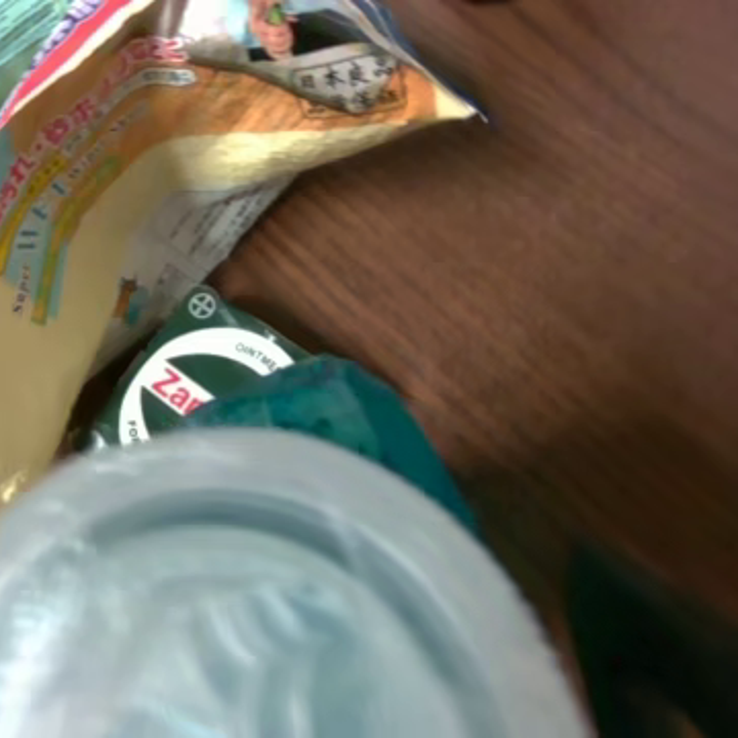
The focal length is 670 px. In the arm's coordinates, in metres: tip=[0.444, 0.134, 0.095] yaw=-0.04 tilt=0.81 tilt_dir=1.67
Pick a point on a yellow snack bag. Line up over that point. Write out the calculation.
Yellow snack bag: pixel (181, 101)
Where the gripper would land: (339, 616)
Error right in the image ≈ -0.033 m
Error up in the image ≈ 0.124 m
Image right, in the arm's axes = (cos(yaw), sin(yaw)) = (cos(-0.04), sin(-0.04)) = (0.999, -0.040)
Image up, in the arm's axes = (-sin(yaw), cos(yaw)) = (0.040, 0.999)
Move = error right · image right + error up · image up = -0.033 · (0.999, -0.040) + 0.124 · (0.040, 0.999) = (-0.028, 0.125) m
New position = tip + move = (0.444, 0.134) + (-0.028, 0.125) = (0.416, 0.259) m
Distance to move = √((-0.028)² + 0.125²) = 0.128 m
Lined up to begin with (within 0.02 m)? 0.128 ≥ 0.02, so no
